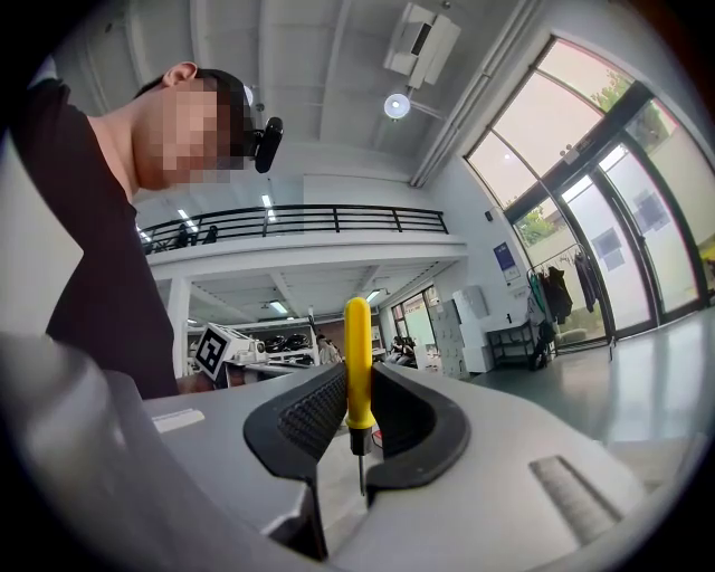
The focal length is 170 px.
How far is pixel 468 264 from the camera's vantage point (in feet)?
10.762

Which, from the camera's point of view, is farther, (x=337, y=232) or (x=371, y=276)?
(x=371, y=276)

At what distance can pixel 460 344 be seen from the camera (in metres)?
3.153

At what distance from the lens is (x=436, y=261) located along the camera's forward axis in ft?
13.293

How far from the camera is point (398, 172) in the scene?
4.066 metres

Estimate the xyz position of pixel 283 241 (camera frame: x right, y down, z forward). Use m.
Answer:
(-1.157, -0.617, 2.410)

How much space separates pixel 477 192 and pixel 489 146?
1147mm

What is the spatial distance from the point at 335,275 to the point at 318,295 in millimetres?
1199

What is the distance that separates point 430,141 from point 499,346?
16.684ft

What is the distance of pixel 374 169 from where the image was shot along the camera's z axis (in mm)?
3946

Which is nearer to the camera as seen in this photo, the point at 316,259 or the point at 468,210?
the point at 316,259

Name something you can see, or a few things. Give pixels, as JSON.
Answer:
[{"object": "screwdriver", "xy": [358, 363]}]

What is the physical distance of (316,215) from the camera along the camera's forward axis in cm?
300.8

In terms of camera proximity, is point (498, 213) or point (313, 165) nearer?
point (498, 213)

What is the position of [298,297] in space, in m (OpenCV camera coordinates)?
(-1.657, 0.423, 4.475)

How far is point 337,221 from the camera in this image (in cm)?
303.6

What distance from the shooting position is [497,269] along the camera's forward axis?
2.622m

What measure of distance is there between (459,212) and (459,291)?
176.1 cm
